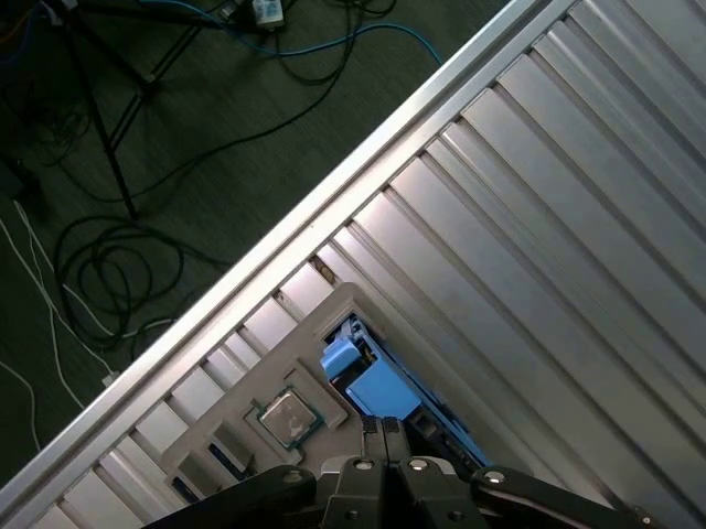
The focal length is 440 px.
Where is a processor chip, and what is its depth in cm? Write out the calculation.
Position in the image: (288, 418)
Edge pixels: (272, 402), (305, 436)
Size in pixels = sqrt((305 - 272)^2 + (436 - 402)^2) = 47 px
Actual size ≈ 3.6 cm
Distance from the camera = focal length * actual size / size in pixels = 440 * 3.6 / 47 = 33.7 cm
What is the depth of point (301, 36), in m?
1.182
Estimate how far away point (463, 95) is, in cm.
34.5
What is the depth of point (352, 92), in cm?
117.8
